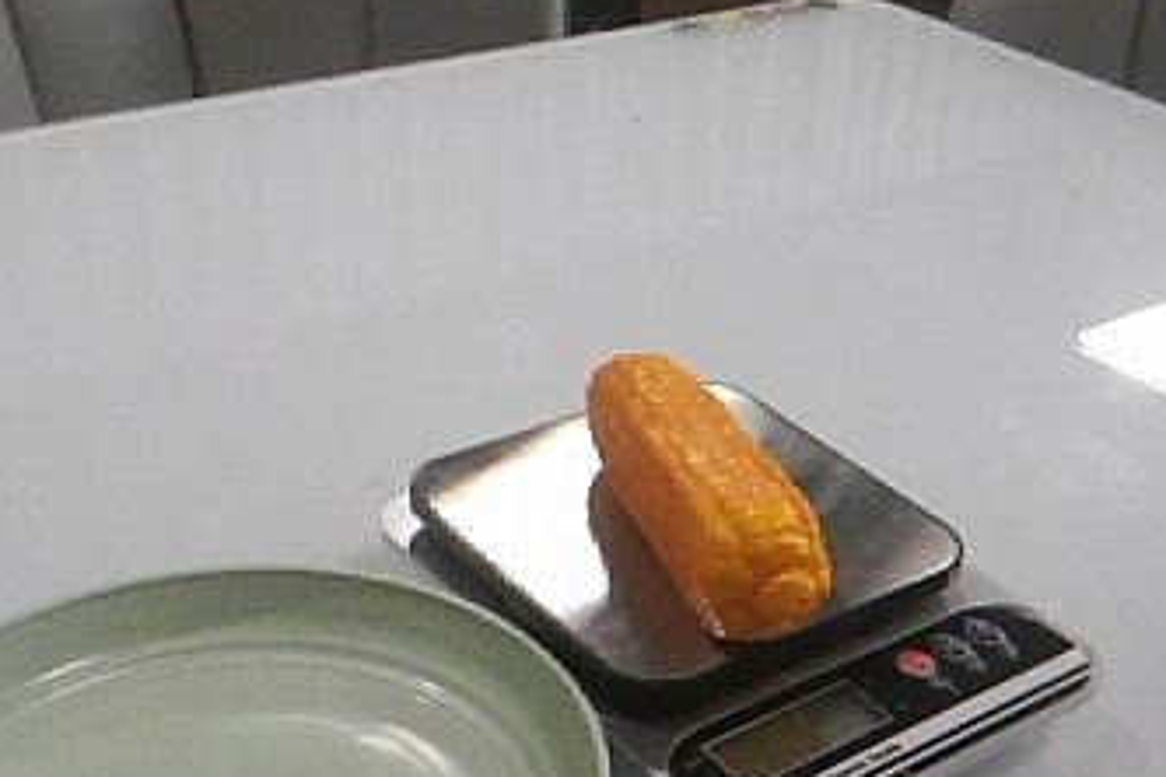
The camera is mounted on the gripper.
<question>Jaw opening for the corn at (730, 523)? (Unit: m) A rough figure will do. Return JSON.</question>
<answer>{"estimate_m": 0.04}</answer>
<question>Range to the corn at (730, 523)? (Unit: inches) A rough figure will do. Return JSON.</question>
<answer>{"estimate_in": 19}</answer>
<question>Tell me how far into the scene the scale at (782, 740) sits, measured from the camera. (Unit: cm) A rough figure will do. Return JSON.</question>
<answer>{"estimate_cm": 48}</answer>
